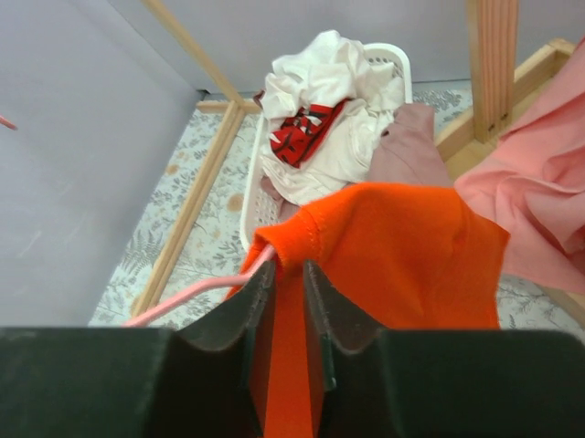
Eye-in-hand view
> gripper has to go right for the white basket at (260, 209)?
no
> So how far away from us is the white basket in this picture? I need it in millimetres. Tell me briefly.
Around 547 mm.
